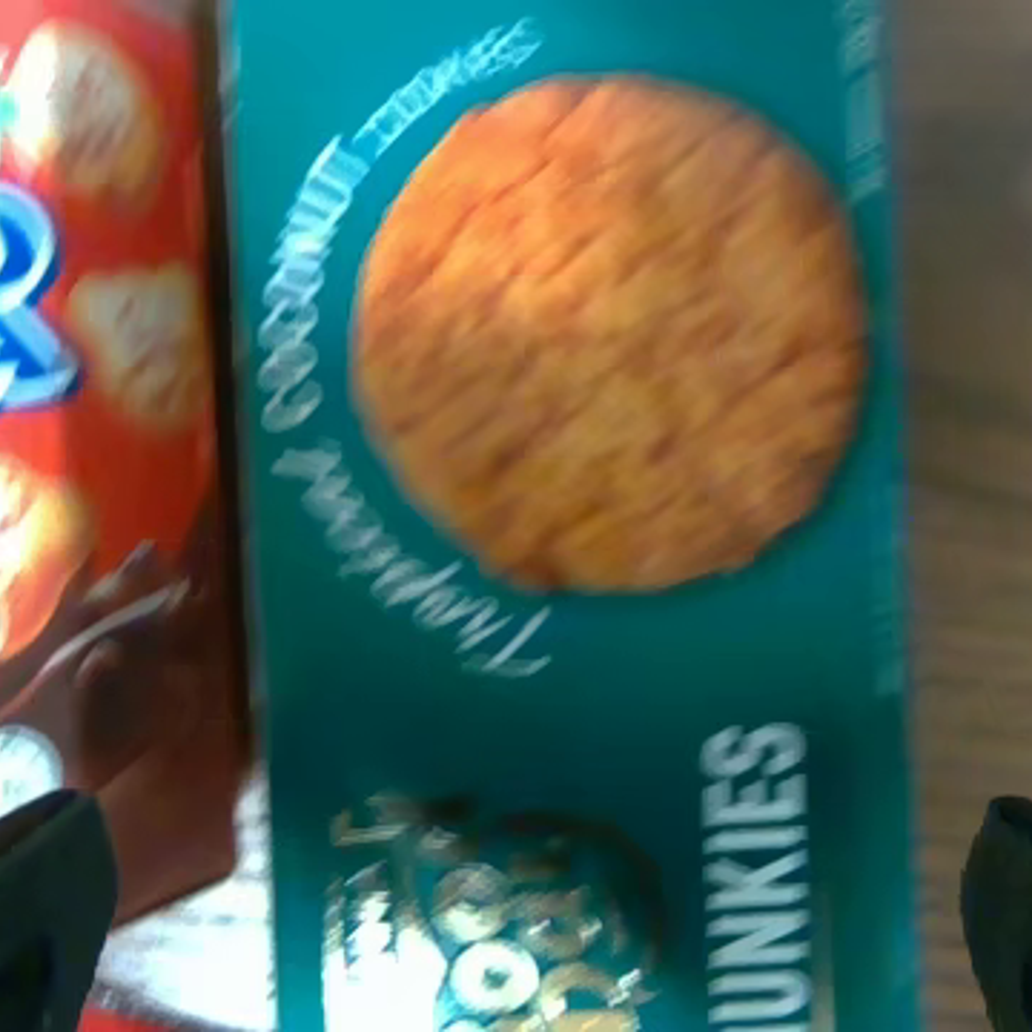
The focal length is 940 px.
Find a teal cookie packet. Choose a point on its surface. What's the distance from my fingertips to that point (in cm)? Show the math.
Where the fingertips would meet: pixel (522, 846), depth ≈ 9.5 cm
Teal cookie packet: pixel (569, 517), depth ≈ 10.8 cm
Ahead = object depth − fingertip depth = 10.8 − 9.5 = 1.3 cm
Right of the fingertips ≈ 0.5 cm
Down from the fingertips ≈ -3.4 cm
Distance = √(ahead² + right² + down²) = √(1.3² + 0.5² + (-3.4)²) = 3.7 cm
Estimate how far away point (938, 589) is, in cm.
15.5
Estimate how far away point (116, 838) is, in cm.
11.1
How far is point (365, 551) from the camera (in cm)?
10.8
